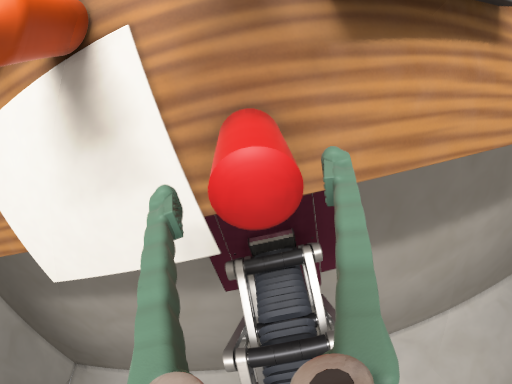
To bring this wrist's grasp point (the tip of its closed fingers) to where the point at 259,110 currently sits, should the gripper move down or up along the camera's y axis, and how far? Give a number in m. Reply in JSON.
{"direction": "up", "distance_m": 0.059}

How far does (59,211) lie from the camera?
0.238 meters

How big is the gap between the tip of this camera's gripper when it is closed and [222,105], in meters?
0.073

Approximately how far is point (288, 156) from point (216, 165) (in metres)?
0.037

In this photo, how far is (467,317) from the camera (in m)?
1.749

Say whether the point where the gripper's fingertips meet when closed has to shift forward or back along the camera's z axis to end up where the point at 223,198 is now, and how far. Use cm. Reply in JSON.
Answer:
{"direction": "back", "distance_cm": 3.8}

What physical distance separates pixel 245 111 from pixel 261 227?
96 mm

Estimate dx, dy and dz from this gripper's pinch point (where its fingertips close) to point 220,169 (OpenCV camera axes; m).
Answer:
(-0.013, -0.004, -0.043)

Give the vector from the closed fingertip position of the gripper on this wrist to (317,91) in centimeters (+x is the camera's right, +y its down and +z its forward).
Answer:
(5.5, -7.5, 2.7)

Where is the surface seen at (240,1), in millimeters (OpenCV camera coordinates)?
(-12, -143, 161)

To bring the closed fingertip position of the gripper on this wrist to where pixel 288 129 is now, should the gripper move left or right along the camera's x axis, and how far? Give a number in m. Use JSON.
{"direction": "right", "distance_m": 0.032}

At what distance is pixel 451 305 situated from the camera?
1.882 metres

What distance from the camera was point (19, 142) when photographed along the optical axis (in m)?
0.193

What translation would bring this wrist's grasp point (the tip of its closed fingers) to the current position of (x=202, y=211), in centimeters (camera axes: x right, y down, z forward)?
(-4.8, 2.6, 7.9)

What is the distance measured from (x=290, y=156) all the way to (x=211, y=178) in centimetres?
4.3

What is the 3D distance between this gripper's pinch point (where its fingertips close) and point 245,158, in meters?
0.048

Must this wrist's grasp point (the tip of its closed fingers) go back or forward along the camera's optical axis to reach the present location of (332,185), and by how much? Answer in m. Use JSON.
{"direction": "back", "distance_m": 0.040}

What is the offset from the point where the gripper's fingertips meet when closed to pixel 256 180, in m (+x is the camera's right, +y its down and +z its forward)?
(0.005, 0.001, -0.042)

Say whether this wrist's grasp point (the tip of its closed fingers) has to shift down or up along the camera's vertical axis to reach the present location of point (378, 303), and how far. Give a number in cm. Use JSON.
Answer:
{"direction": "down", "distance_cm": 3.6}

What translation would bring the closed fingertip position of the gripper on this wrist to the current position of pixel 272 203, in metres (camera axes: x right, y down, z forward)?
(0.013, 0.013, -0.034)
